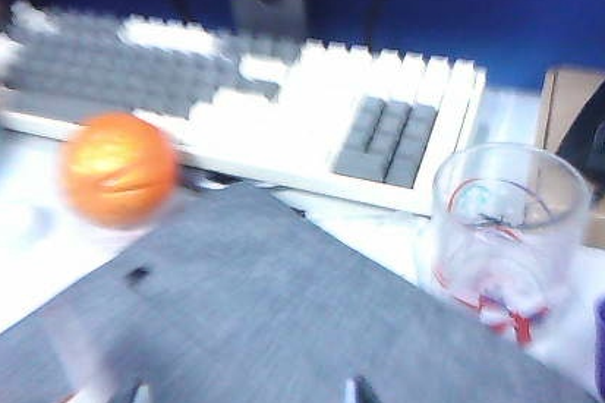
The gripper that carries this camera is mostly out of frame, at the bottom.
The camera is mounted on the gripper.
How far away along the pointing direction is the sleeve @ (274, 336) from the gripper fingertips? Approximately 7 in.
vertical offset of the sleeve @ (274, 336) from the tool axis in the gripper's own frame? 7 in down.
